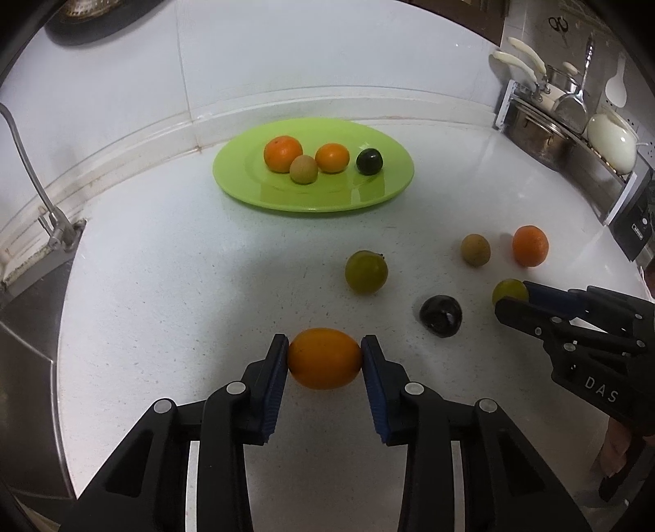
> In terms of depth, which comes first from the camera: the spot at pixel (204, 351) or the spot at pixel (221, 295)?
spot at pixel (204, 351)
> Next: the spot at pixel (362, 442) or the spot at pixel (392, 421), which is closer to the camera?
spot at pixel (392, 421)
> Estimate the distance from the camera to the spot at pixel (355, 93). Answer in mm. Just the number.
338
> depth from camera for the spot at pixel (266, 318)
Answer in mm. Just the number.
156
